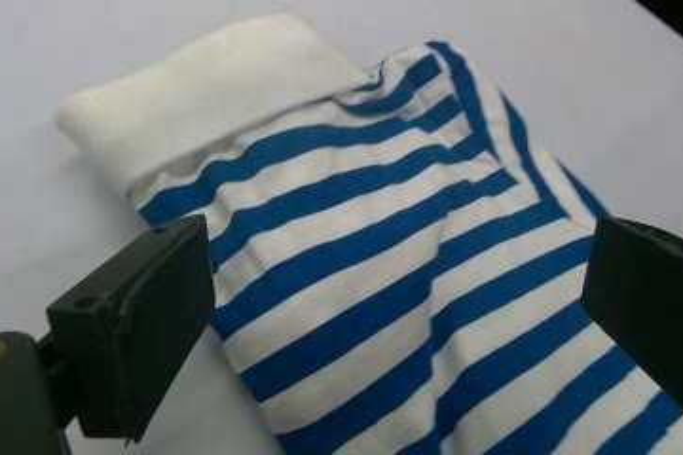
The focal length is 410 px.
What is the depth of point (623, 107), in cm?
23.7
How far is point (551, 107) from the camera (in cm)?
21.9
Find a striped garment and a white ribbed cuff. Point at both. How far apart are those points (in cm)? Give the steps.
Striped garment: pixel (401, 218), depth ≈ 12.7 cm
White ribbed cuff: pixel (260, 67), depth ≈ 13.0 cm
Difference across the image ≈ 6.5 cm
Depth difference = 13.0 − 12.7 = 0.3 cm
Straight-line distance = √(difference across the image² + depth difference²) = √(6.5² + 0.3²) = 6.5 cm
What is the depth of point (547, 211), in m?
0.157
